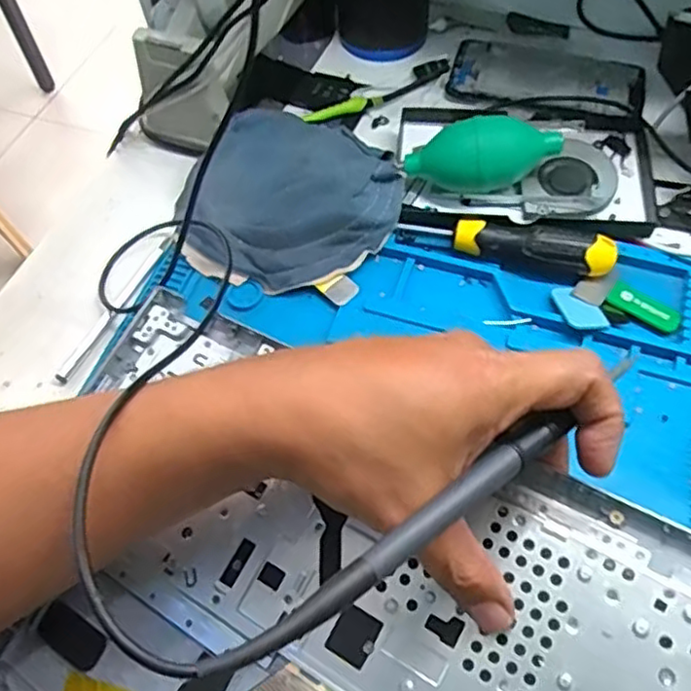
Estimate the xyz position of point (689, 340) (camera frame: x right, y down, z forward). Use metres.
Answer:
(0.218, -0.003, 0.417)

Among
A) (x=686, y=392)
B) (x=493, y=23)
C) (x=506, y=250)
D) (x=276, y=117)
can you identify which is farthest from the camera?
(x=493, y=23)

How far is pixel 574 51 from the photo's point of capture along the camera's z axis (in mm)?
576

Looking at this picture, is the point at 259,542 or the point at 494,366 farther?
the point at 259,542

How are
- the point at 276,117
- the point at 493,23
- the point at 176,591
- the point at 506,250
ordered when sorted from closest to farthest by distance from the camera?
the point at 176,591
the point at 506,250
the point at 276,117
the point at 493,23

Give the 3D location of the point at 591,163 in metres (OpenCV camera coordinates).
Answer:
(0.179, -0.133, 0.480)

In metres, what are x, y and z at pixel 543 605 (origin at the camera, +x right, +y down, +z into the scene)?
(0.085, 0.112, 0.284)

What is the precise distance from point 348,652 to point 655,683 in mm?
126

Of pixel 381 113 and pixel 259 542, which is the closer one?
pixel 259 542

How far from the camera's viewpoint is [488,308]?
0.443m

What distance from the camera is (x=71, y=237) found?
19.17 inches

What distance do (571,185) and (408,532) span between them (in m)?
0.334

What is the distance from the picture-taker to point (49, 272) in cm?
47.4

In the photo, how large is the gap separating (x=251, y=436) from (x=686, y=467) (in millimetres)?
267

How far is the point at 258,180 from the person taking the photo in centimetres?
47.6

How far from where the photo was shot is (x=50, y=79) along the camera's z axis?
1691 millimetres

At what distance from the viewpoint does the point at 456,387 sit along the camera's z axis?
0.255m

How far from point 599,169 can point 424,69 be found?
169mm

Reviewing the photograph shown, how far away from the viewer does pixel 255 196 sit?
0.473 metres

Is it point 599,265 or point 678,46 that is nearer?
point 599,265

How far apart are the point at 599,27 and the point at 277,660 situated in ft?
1.882

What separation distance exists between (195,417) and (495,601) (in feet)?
0.476

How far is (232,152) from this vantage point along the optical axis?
484 millimetres
